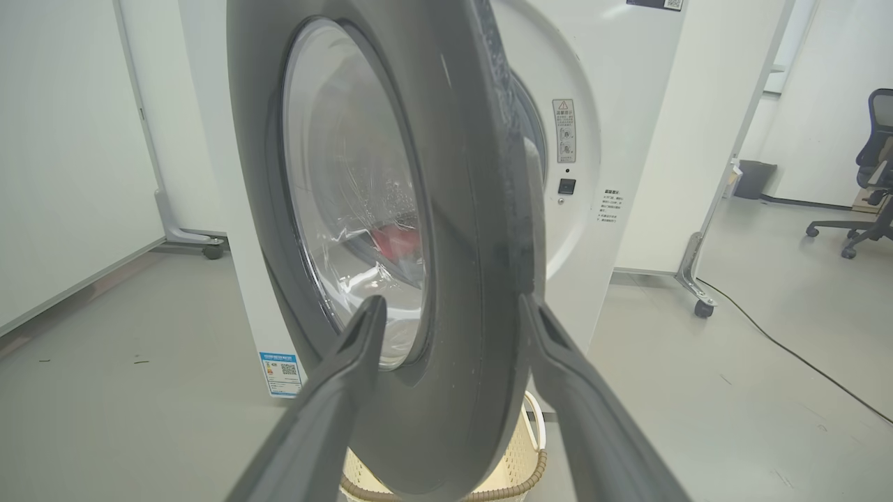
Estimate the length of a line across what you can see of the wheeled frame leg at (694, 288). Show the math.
True span ~ 24.4 cm
Edge pixels: (687, 246), (700, 317)
Apparent span = sqrt((700 - 687)**2 + (317 - 246)**2) = 72 px
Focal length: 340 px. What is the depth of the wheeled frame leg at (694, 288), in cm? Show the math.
Distance from the camera = focal length * true span / apparent span = 340 * 24.4 / 72 = 115.2 cm
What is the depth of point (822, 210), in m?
2.647
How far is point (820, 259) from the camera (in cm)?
166.4
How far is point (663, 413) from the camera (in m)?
0.696
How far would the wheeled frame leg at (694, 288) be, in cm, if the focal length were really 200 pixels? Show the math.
Distance from the camera = focal length * true span / apparent span = 200 * 24.4 / 72 = 67.8 cm
